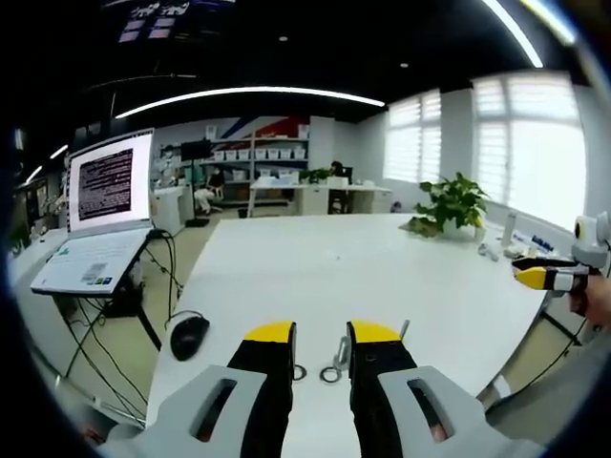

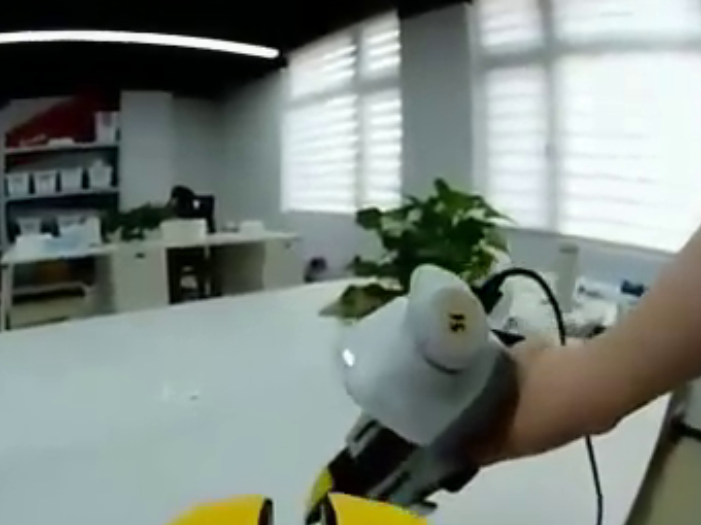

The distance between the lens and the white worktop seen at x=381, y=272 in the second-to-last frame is 24 in.
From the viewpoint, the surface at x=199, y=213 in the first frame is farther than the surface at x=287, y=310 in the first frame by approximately 140 in.
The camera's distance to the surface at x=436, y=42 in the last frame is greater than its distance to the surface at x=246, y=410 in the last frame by 96 in.
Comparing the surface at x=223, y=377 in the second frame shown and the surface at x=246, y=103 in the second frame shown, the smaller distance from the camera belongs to the surface at x=223, y=377 in the second frame shown.
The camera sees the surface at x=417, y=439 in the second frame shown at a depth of 8 in.
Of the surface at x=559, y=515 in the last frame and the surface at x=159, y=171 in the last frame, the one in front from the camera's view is the surface at x=559, y=515 in the last frame.
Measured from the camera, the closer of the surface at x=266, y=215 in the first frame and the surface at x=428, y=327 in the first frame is the surface at x=428, y=327 in the first frame.
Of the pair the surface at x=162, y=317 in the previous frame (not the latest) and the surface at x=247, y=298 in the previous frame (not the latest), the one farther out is the surface at x=162, y=317 in the previous frame (not the latest).
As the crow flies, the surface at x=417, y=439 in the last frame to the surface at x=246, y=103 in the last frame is 229 in.
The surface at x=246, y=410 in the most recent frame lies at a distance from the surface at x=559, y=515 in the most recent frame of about 18 in.
